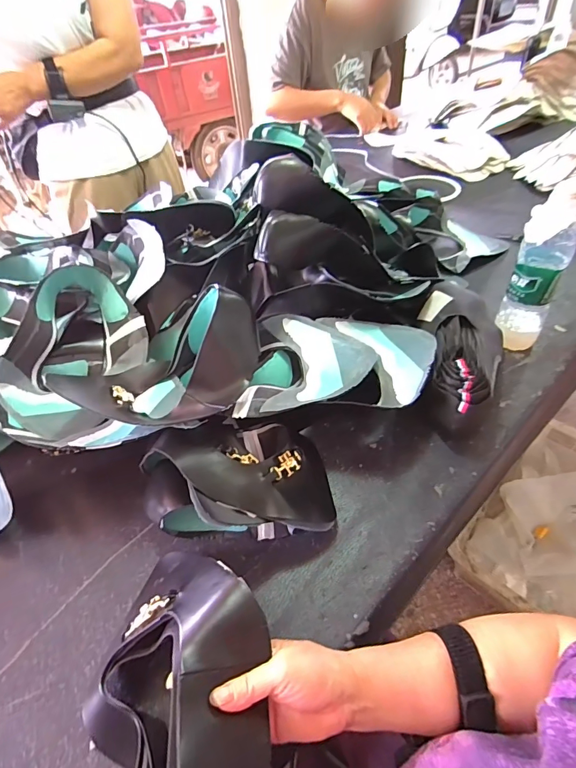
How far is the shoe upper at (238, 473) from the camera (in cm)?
43.9
